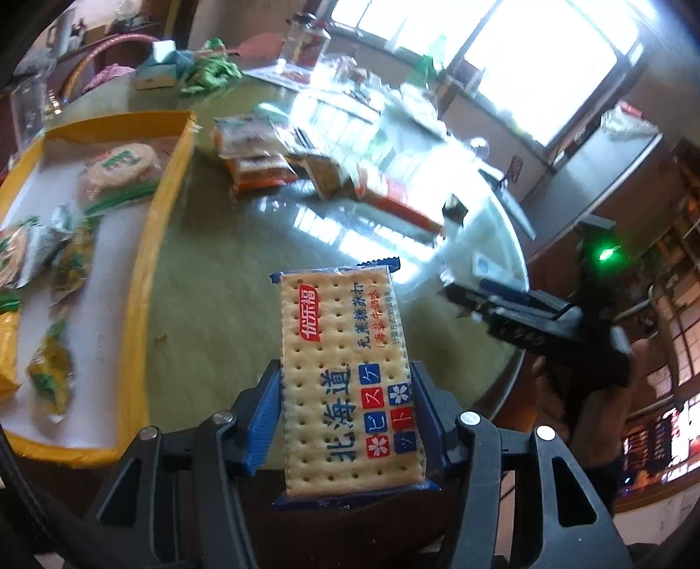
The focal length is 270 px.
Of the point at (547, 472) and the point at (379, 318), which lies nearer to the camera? point at (547, 472)
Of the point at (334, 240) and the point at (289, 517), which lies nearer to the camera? point at (289, 517)
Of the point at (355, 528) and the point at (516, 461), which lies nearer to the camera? point at (516, 461)
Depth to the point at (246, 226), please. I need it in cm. 24.3
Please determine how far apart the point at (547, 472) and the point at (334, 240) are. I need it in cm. 26.5
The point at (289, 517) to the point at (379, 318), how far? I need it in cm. 15.5
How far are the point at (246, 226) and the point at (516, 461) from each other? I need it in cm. 26.5
